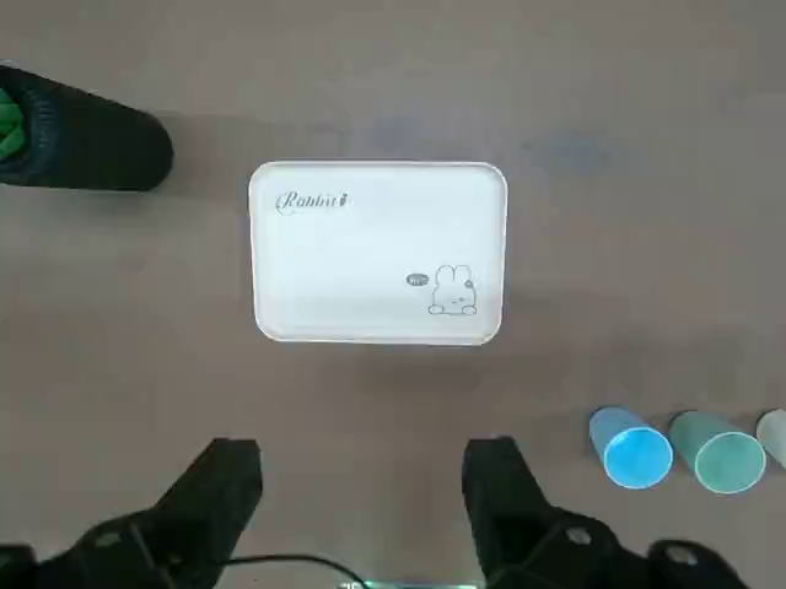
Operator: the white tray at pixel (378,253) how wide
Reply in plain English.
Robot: Probably around 31.1 centimetres.
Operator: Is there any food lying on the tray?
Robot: No, the tray is empty.
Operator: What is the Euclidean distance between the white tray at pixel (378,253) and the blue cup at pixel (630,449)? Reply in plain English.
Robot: About 39.0 centimetres.
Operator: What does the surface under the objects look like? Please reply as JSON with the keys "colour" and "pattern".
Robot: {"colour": "greyish brown", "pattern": "mostly plain"}
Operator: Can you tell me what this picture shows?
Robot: A white tray with a rabbit drawing lies on a greyish-brown surface, with a few pastel cups at the right, a dark cylindrical object at the upper left, and black gripper parts along the bottom edge.
